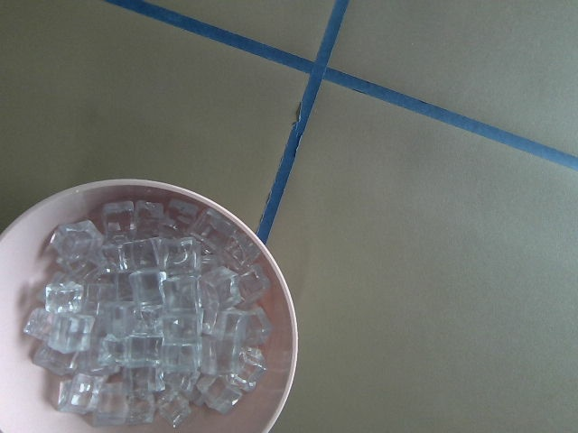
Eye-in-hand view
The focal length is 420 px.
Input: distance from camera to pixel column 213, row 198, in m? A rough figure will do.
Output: 0.35 m
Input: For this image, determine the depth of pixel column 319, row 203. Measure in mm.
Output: 349 mm
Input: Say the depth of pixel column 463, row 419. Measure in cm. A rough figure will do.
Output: 37 cm
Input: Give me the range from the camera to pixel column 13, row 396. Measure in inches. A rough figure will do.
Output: 11 in
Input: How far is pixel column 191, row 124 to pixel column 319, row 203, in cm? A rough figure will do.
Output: 12 cm
